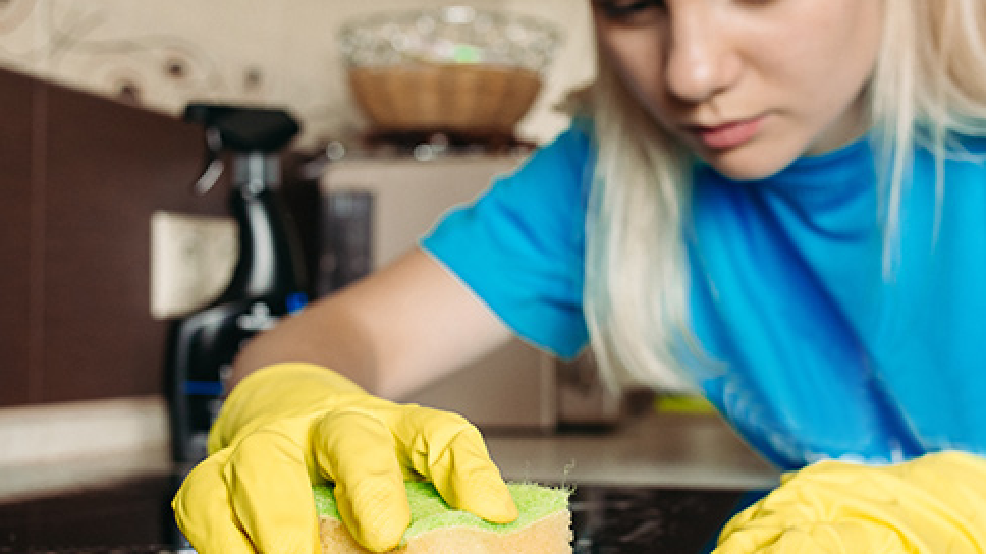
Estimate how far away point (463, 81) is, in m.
1.688
